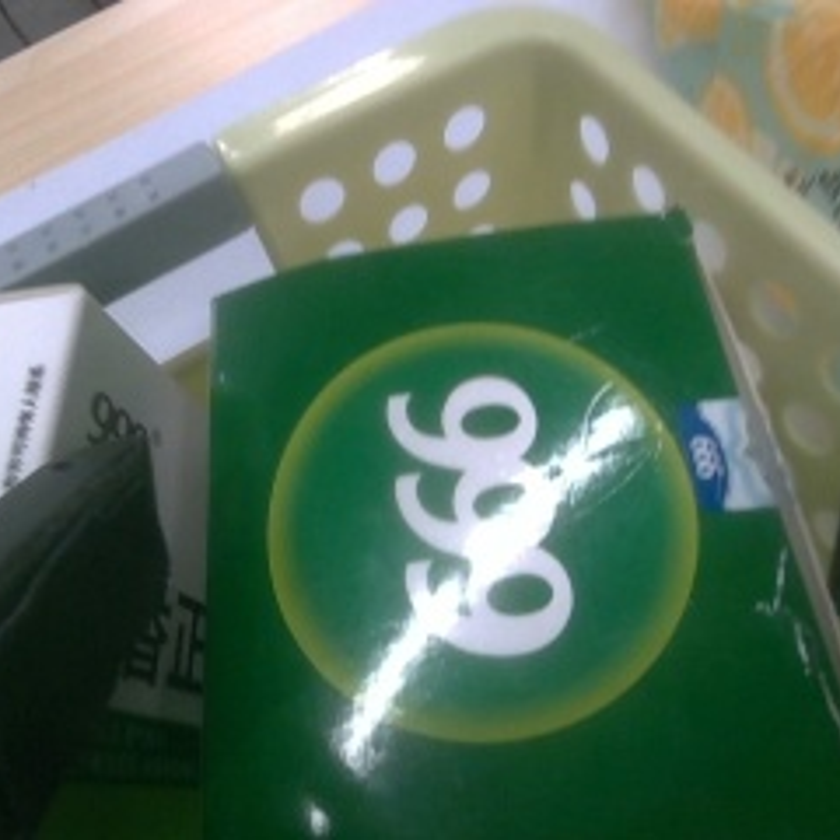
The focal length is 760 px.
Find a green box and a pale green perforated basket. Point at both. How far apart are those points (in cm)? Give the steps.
Green box: at (516, 656), depth ≈ 8.8 cm
Pale green perforated basket: at (502, 127), depth ≈ 14.3 cm
Difference across the image ≈ 8.3 cm
Depth difference = 14.3 - 8.8 = 5.5 cm
Straight-line distance = √(difference across the image² + depth difference²) = √(8.3² + 5.5²) = 10.0 cm
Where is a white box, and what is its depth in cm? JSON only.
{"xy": [15, 376], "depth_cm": 9.7}
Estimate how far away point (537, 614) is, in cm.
9.0
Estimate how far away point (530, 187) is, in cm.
15.6
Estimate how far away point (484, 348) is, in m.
0.106
